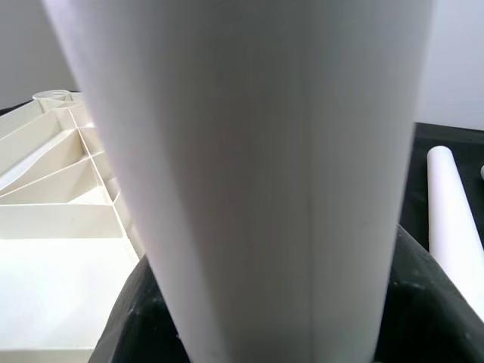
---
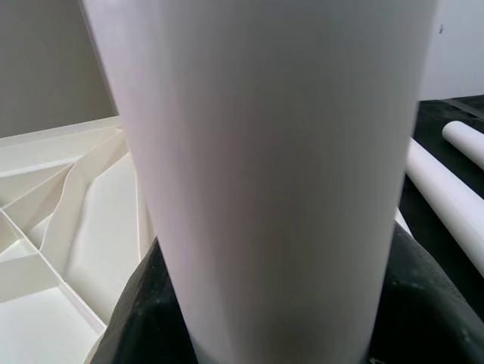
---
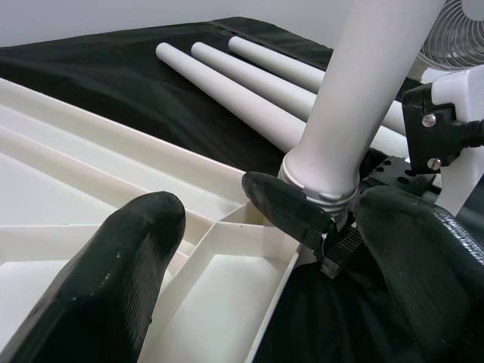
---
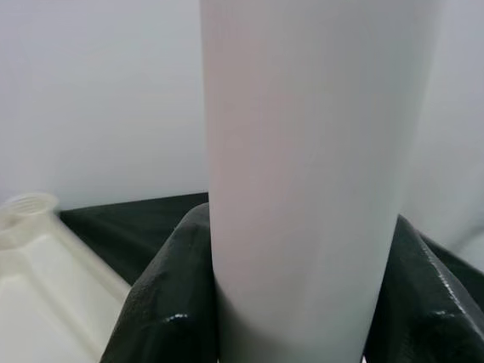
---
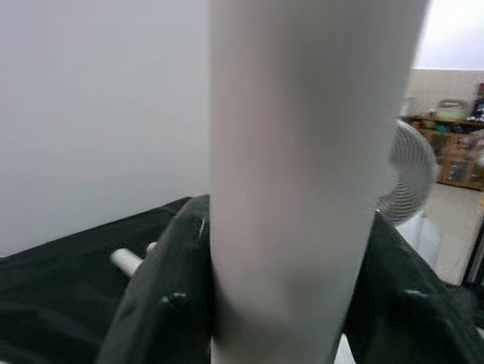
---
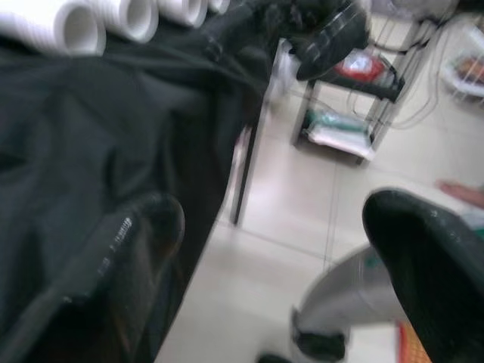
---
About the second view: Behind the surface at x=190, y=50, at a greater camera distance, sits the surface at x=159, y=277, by 2.2 centimeters.
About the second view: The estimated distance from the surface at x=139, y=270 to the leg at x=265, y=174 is 3.9 centimeters.
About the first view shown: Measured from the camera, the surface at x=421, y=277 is 6.2 centimeters away.
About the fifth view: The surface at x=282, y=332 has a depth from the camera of 6.1 centimeters.
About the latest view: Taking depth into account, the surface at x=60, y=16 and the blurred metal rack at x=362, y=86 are 92.5 centimeters apart.
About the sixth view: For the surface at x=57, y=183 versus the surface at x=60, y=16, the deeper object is the surface at x=60, y=16.
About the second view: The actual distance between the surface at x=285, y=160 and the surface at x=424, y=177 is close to 30.3 centimeters.
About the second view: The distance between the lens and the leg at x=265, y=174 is 4.7 centimeters.
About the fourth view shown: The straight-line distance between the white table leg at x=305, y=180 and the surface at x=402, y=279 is 2.6 centimeters.
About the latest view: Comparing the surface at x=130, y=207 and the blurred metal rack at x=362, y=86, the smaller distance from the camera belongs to the surface at x=130, y=207.
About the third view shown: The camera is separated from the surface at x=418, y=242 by 7.1 centimeters.
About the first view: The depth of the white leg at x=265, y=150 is 4.5 centimeters.
